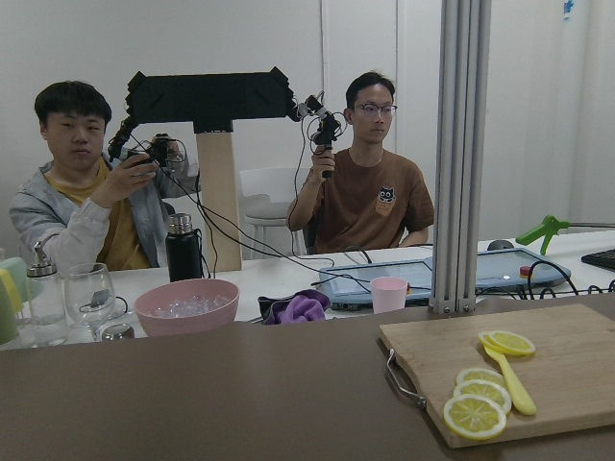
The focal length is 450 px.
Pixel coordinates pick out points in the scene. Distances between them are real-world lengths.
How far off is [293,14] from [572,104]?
157.0 centimetres

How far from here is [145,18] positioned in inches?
89.99

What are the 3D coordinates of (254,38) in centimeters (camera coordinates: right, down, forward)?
(-28.8, -103.8, 238.7)

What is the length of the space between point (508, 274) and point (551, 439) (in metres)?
0.695

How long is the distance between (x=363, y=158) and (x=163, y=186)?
70.2 centimetres

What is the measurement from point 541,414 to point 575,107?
7.972 feet

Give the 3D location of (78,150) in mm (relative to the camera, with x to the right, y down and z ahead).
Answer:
(-661, -238, 1284)

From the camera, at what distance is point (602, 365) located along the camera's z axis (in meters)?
0.528

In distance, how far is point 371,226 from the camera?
1694mm

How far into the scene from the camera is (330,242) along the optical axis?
5.722ft

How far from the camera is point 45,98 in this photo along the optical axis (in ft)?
4.019

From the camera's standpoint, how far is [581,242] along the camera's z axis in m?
1.402

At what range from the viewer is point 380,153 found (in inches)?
63.96

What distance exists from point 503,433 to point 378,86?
49.19 inches

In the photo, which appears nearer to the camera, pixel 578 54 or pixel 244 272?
pixel 244 272

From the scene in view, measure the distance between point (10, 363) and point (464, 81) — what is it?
751 mm

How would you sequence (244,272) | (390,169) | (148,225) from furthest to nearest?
(390,169), (148,225), (244,272)

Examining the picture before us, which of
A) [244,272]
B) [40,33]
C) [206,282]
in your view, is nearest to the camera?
[206,282]

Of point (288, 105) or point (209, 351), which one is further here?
point (288, 105)

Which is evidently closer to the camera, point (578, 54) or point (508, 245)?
point (508, 245)

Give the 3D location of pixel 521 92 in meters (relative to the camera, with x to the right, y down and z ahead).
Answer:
(1.251, -0.824, 2.617)

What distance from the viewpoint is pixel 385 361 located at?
0.589 metres

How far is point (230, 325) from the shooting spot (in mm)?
703
